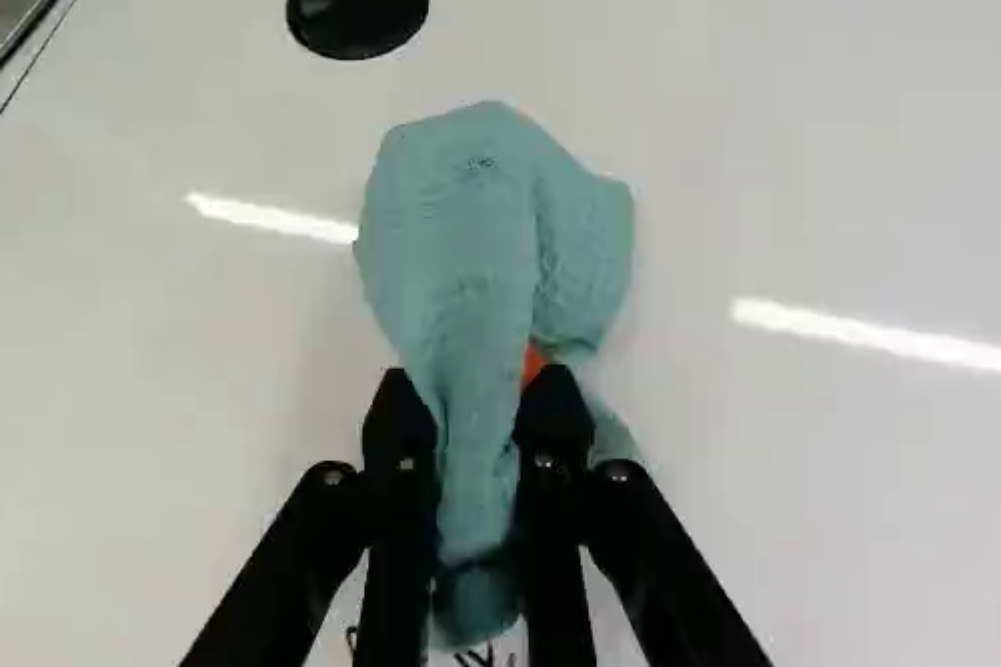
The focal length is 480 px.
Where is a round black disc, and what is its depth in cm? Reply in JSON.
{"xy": [357, 7], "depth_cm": 28.3}
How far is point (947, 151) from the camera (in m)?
0.24
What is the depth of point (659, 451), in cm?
18.9
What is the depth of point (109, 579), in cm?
17.5
